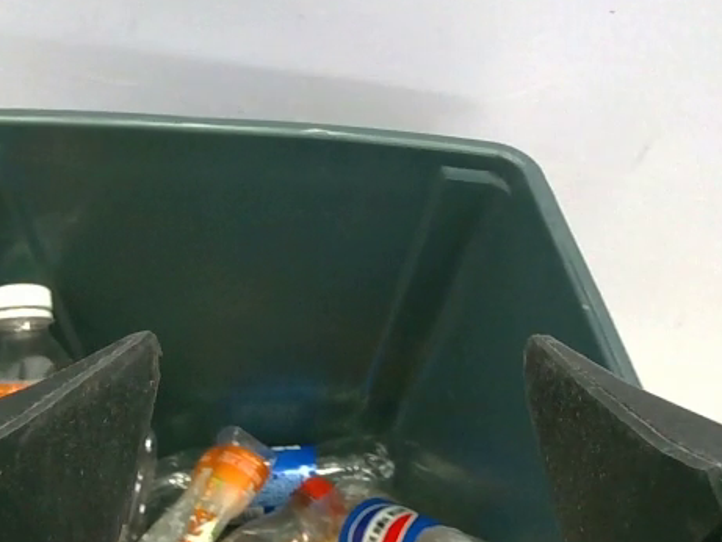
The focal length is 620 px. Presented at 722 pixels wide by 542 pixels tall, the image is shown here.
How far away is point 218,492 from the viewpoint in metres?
0.389

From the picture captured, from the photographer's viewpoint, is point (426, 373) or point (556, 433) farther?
point (426, 373)

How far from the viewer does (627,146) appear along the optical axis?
38.0 cm

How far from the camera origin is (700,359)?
0.536 meters

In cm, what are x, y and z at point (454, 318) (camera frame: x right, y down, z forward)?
(5.7, 2.9, 37.4)

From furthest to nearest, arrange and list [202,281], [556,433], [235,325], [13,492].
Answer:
1. [235,325]
2. [202,281]
3. [556,433]
4. [13,492]

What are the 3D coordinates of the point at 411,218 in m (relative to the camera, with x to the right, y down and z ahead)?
(0.029, -0.030, 0.350)

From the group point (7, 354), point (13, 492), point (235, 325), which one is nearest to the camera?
point (13, 492)

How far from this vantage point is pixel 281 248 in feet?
1.169

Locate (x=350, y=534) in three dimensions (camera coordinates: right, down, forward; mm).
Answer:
(-6, 155, 359)

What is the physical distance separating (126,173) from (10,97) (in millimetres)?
120

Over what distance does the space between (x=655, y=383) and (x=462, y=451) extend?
0.991 ft

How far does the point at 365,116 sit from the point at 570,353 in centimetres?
26.9

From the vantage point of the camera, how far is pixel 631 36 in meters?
0.330

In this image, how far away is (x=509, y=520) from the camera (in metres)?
0.296

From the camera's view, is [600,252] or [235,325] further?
[600,252]

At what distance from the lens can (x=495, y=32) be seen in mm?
331

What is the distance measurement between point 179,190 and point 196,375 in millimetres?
163

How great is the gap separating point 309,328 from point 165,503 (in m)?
0.177

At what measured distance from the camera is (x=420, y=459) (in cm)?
42.6

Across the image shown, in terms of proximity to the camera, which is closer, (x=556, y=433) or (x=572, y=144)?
(x=556, y=433)

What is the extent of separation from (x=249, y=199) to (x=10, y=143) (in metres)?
0.115

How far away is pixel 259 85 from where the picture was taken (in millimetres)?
356
